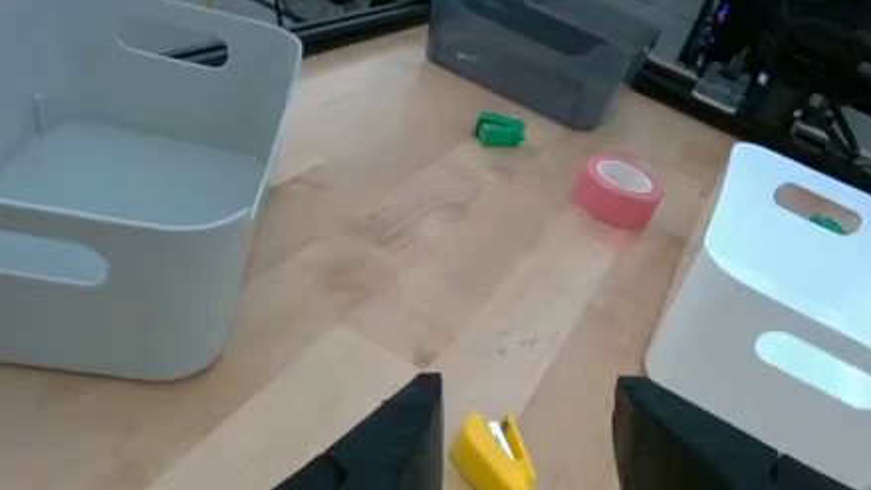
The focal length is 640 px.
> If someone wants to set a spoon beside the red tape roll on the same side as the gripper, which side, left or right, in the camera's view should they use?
Left.
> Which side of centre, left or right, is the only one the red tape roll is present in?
Right.
